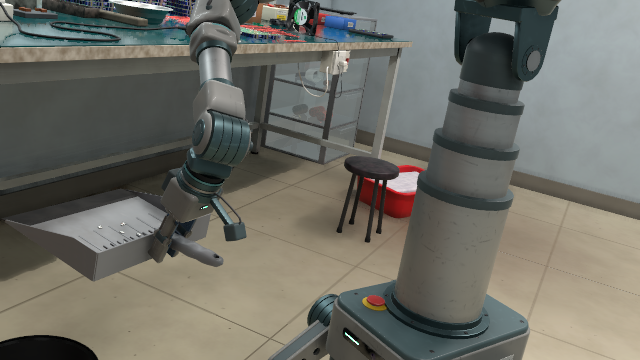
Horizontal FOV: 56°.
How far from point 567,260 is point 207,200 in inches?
82.98

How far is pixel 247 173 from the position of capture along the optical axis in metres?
2.99

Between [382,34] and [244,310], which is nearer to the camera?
[244,310]

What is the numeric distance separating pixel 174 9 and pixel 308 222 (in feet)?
3.21

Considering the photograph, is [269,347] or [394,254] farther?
[394,254]

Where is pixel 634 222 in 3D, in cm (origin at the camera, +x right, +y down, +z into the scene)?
(169.2, 22.9, 327.0)

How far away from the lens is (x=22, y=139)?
2.07m

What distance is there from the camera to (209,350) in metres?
1.56

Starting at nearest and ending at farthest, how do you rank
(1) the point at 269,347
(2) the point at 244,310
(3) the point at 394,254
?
(1) the point at 269,347, (2) the point at 244,310, (3) the point at 394,254

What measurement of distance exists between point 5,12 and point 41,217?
18.78 inches

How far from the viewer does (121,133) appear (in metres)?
2.49

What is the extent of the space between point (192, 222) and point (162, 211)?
0.19m

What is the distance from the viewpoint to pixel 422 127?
3770 millimetres

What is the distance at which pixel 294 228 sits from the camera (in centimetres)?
242.2

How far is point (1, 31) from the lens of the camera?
1.13 m

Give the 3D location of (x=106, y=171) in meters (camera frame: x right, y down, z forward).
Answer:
(-0.864, -0.034, 2.459)

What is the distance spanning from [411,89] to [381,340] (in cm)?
290.2

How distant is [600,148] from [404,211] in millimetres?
1360

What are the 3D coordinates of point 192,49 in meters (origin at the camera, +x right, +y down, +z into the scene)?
(-0.201, -0.205, 0.957)

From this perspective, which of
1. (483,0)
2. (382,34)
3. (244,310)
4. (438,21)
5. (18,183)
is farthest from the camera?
(438,21)

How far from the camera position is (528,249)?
2.62 m

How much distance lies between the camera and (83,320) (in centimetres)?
159.4

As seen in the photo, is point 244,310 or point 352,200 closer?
point 244,310
